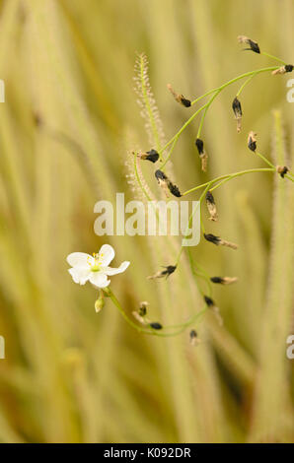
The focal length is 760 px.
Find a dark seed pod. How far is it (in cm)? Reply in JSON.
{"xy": [237, 112], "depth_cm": 20.6}
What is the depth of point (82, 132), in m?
0.255
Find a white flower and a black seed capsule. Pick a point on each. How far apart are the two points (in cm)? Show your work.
White flower: at (94, 267), depth ≈ 21.9 cm
Black seed capsule: at (164, 272), depth ≈ 21.1 cm
Difference in the image plane ≈ 2.0 cm
Depth difference = 21.9 - 21.1 = 0.8 cm
Total distance = √(difference in the image plane² + depth difference²) = √(2.0² + 0.8²) = 2.2 cm
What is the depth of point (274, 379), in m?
0.276
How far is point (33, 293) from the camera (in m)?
0.300
